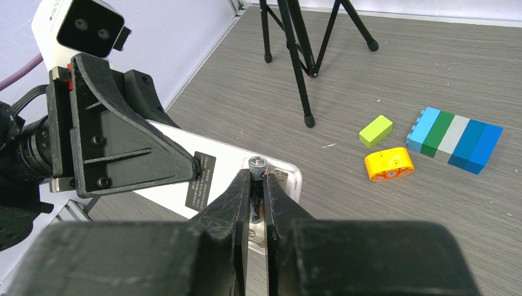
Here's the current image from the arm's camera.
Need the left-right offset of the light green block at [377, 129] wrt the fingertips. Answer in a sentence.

In the left-right direction, the light green block at [377, 129] is displaced from the claw by 190 millimeters to the right.

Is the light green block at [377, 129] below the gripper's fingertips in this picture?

No.

